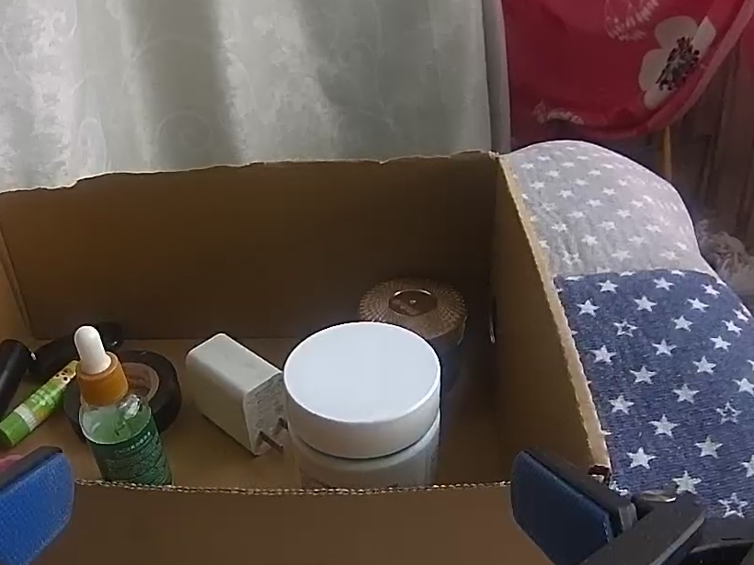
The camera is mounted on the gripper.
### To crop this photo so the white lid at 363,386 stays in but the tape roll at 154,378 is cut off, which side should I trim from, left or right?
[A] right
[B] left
[B] left

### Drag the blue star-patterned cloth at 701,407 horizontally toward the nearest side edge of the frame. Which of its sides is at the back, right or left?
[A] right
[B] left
[B] left

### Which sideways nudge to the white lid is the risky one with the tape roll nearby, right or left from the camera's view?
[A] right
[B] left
[B] left

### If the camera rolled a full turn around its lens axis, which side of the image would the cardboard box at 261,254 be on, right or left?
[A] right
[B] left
[B] left

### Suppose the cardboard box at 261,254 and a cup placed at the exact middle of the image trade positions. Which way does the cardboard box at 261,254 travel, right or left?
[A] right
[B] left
[A] right

